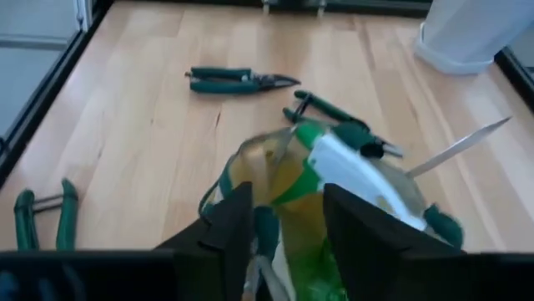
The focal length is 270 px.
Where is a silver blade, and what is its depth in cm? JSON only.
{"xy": [470, 140], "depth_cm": 37.1}
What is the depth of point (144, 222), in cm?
28.9
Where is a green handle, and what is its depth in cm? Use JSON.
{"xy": [203, 72], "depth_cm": 40.4}
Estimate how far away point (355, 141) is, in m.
0.176
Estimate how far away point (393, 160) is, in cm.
35.2
